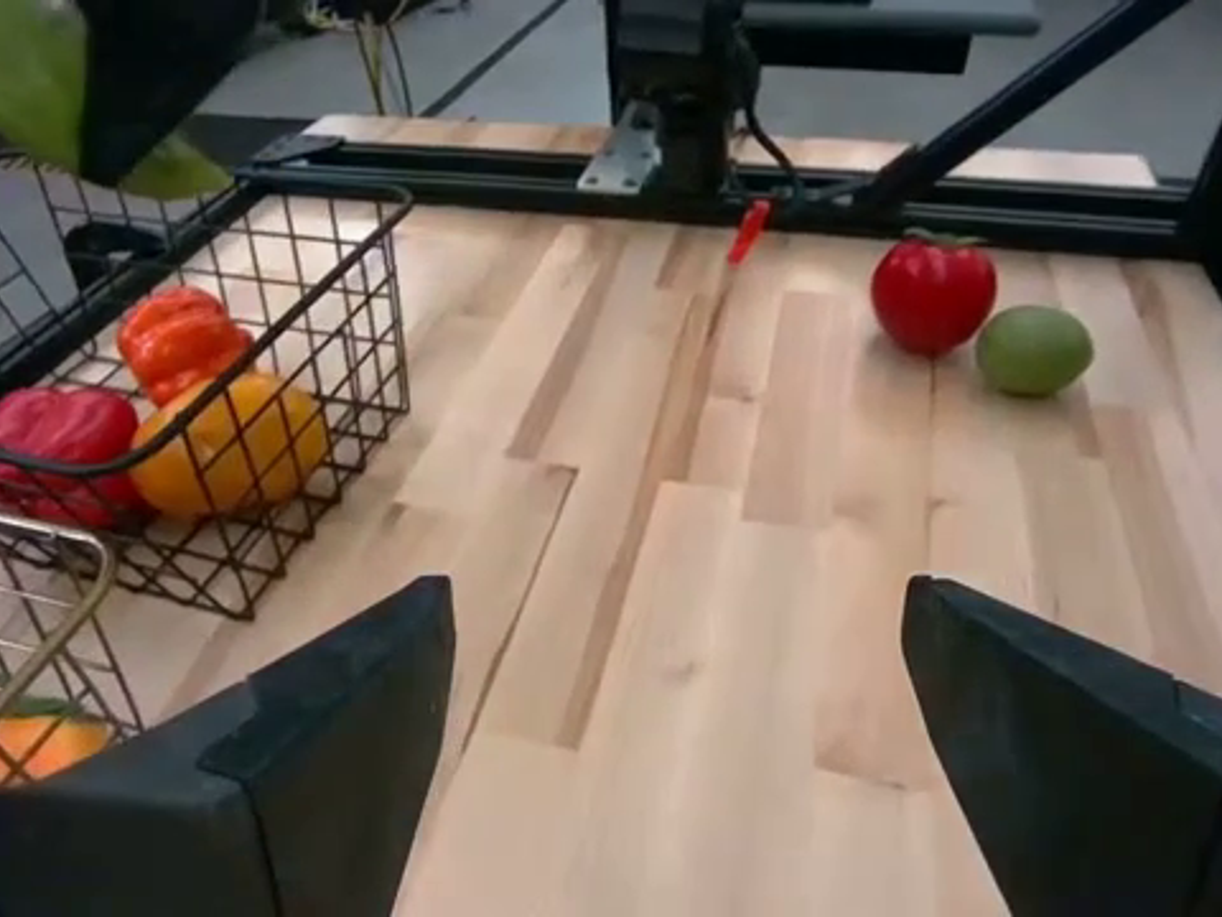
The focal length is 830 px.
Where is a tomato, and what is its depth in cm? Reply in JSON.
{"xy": [938, 276], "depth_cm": 46.2}
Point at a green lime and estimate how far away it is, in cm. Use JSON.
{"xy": [1034, 347], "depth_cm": 43.9}
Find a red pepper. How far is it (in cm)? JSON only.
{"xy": [72, 429], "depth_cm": 38.0}
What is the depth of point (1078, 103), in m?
2.699
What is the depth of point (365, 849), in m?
0.078
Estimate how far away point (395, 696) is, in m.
0.084
